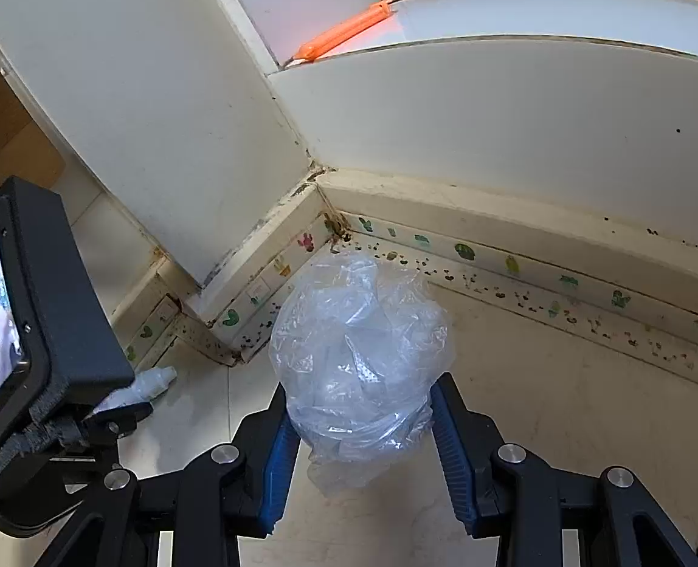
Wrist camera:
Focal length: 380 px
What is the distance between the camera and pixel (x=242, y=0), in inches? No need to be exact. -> 7 inches
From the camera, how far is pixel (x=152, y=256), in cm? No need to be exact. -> 30 centimetres
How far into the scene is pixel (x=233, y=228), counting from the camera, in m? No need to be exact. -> 0.24 metres
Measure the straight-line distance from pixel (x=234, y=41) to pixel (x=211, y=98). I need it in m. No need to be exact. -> 0.04 metres
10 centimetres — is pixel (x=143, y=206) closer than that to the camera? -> No
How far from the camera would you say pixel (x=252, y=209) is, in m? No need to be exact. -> 0.25 metres
